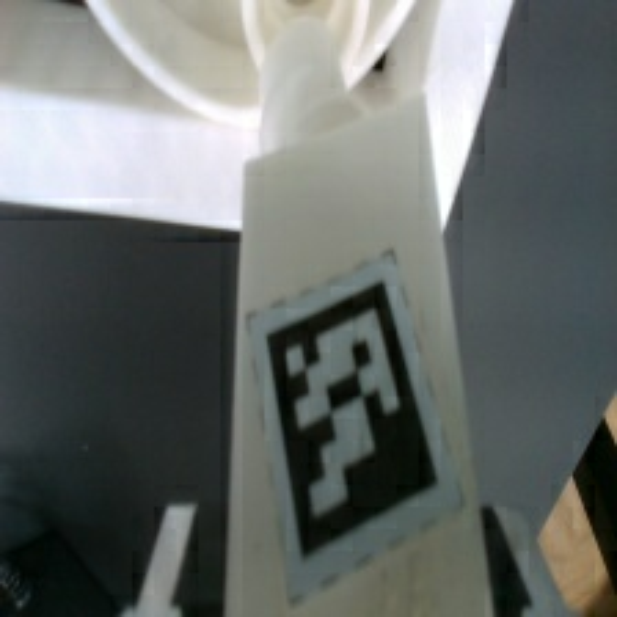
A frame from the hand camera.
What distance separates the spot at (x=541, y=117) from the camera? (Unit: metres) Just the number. 0.172
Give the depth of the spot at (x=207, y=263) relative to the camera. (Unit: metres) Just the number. 0.177
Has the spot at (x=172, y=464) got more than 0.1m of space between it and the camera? yes
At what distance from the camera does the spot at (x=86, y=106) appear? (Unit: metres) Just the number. 0.114
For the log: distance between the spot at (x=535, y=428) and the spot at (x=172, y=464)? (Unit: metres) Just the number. 0.206
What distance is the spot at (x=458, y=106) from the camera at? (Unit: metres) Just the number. 0.129
